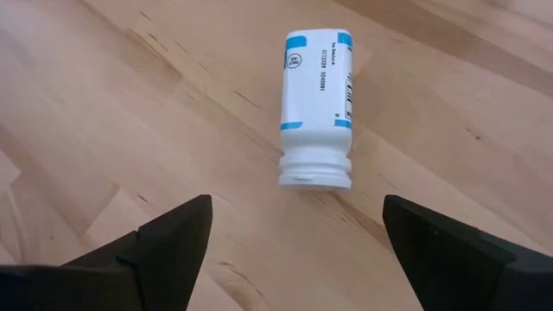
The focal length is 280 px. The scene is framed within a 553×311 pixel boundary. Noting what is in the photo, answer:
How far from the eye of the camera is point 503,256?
61 millimetres

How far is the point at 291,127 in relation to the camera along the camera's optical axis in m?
0.141

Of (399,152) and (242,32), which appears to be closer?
(399,152)

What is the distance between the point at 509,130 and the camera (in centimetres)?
16.9

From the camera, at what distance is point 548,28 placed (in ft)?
0.584

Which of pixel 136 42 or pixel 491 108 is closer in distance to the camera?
pixel 491 108

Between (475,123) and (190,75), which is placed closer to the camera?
(475,123)

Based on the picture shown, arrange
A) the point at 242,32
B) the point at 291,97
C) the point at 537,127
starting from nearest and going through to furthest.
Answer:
the point at 291,97 < the point at 537,127 < the point at 242,32

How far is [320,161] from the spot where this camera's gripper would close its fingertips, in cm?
3.5

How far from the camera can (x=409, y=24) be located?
193mm

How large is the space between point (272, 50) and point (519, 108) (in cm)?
16.4

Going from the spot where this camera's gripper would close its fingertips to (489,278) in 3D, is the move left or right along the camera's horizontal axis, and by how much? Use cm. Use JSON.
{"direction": "right", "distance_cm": 3.7}

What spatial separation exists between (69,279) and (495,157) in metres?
0.208

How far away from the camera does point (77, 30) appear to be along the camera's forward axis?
0.241 meters

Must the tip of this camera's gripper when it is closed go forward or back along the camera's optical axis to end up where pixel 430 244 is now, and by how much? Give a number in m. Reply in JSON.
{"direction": "back", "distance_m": 0.030}

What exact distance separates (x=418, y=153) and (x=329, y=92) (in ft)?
0.257

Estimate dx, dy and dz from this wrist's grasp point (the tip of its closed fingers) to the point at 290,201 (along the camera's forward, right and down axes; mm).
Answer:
(72, 0, 10)

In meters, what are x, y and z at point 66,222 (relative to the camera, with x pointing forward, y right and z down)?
(0.204, -0.153, 0.048)

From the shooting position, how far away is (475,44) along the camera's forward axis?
18.3 cm

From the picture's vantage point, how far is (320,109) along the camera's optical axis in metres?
0.138

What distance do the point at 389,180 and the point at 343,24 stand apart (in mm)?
116

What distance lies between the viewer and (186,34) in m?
0.221

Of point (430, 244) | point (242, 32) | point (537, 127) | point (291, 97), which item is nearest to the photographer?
point (430, 244)

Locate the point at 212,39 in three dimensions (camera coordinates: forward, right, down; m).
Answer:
(0.216, -0.047, -0.091)

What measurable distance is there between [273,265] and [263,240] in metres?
0.016

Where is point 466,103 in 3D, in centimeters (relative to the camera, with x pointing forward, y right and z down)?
(17.6, 12.2, -3.4)
